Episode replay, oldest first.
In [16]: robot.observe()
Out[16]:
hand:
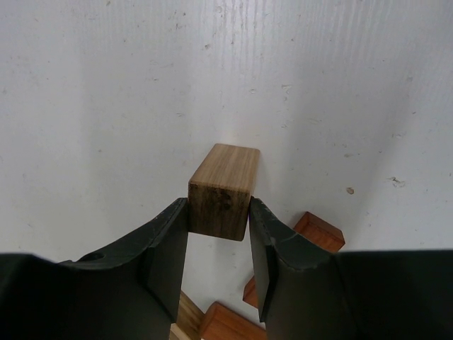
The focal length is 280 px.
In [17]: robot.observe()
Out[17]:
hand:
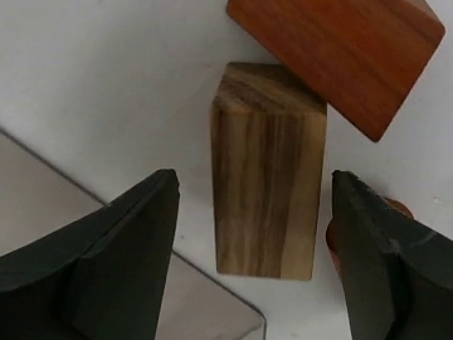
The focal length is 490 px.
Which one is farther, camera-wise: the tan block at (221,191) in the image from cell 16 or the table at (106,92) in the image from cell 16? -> the table
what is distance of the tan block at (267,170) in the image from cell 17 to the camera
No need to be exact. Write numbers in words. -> one hundred thirty millimetres
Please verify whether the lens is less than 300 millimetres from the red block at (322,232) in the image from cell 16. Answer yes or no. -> yes
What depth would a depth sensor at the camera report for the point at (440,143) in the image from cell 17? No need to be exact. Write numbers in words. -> one hundred fifty millimetres
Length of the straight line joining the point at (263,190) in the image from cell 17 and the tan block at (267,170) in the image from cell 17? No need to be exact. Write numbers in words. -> seven millimetres
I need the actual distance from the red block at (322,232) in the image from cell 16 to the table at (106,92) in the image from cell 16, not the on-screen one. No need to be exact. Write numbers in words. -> one hundred seventy millimetres
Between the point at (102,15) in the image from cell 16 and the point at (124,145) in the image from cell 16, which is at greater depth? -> the point at (124,145) in the image from cell 16
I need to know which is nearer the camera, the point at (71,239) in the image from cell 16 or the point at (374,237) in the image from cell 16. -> the point at (374,237) in the image from cell 16
